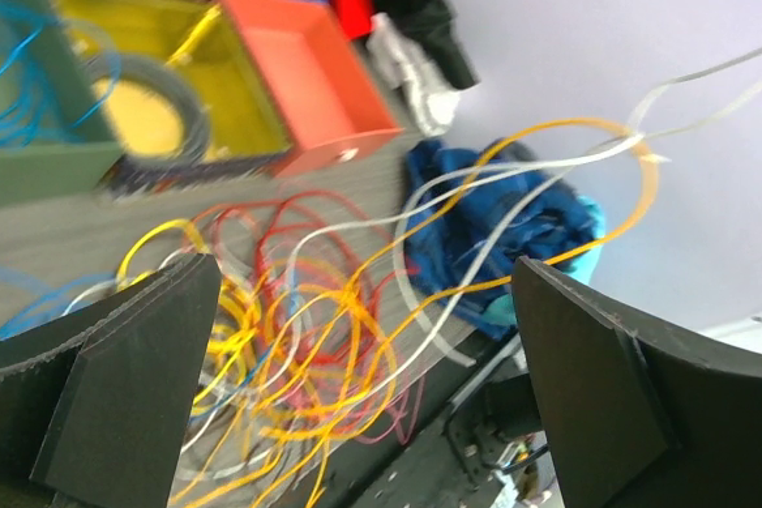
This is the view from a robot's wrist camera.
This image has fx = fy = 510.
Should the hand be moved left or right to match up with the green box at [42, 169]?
Should be left.

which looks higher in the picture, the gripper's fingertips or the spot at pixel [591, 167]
The spot at pixel [591, 167] is higher in the picture.

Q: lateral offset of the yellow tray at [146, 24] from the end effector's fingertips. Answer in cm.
About 20.5cm left, I think.

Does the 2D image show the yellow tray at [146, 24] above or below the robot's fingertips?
In the 2D image, the yellow tray at [146, 24] is above the robot's fingertips.

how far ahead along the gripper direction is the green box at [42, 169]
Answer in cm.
About 13.4cm, forward only.

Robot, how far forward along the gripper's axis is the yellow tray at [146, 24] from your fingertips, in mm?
348mm forward.

